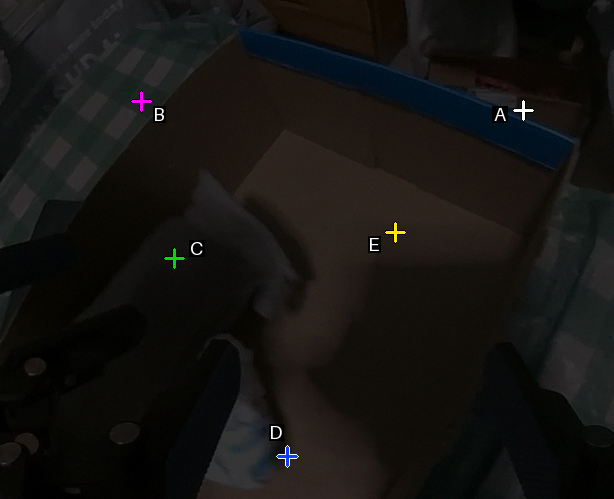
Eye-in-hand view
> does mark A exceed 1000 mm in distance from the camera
No
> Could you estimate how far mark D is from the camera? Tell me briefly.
Mark D sits about 251 mm away.
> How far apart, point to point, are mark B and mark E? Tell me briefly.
It comes to 313 mm.
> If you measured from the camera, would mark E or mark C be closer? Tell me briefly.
Mark C sits closer.
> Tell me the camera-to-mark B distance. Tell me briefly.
That's 424 mm.
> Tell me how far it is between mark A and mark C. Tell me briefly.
Roughly 545 mm in a straight line.
